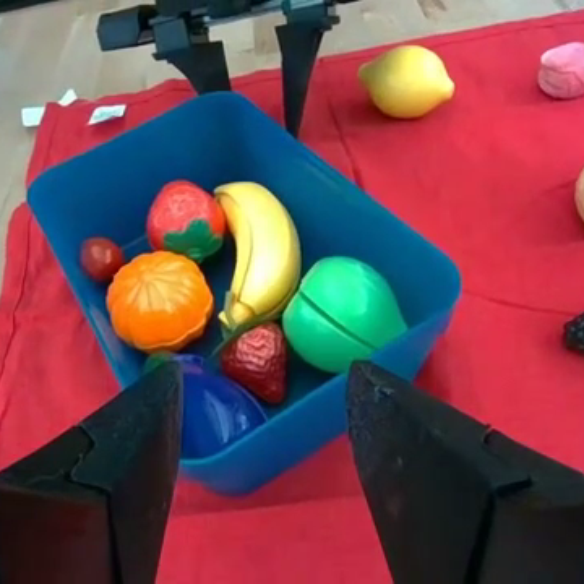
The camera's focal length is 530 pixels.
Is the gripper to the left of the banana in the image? yes
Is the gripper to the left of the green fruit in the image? yes
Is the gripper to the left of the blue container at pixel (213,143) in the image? no
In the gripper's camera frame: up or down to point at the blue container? up
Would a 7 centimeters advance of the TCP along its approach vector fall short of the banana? yes
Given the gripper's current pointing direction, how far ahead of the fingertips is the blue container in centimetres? ~22.2 centimeters
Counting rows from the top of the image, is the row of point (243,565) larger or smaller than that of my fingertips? larger
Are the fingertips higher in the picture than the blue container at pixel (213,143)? no
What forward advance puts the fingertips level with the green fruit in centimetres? ~9.9 centimeters
